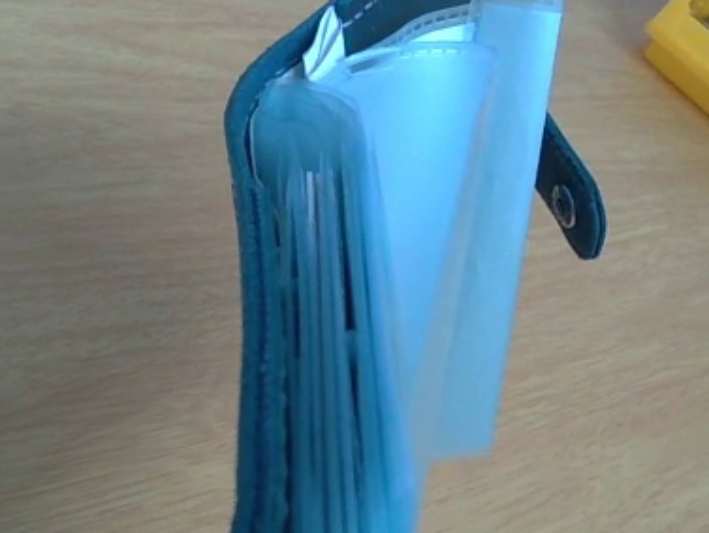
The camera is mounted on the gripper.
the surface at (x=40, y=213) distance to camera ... 10 inches
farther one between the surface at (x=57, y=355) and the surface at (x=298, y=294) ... the surface at (x=57, y=355)
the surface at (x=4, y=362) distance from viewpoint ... 8 inches
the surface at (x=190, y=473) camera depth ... 9 inches
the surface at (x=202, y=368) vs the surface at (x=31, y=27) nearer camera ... the surface at (x=202, y=368)
